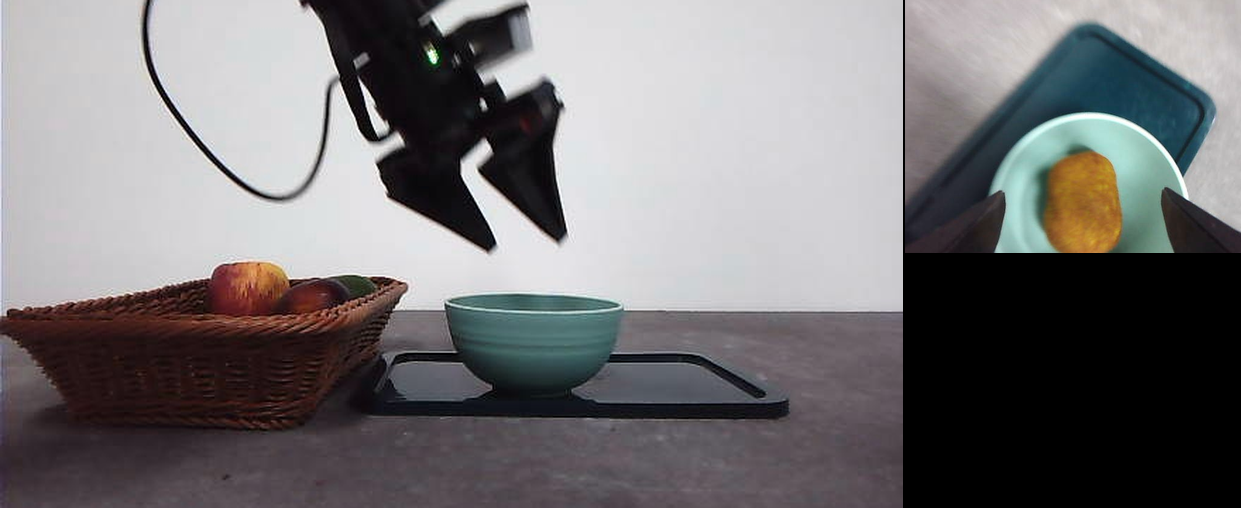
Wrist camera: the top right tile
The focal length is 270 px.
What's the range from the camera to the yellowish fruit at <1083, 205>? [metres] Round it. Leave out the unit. 0.18
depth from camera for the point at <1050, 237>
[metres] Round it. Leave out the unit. 0.18
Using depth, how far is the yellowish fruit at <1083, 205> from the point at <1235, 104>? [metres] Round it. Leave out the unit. 0.19
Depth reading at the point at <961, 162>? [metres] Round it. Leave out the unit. 0.23
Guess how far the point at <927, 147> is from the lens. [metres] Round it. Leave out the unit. 0.24
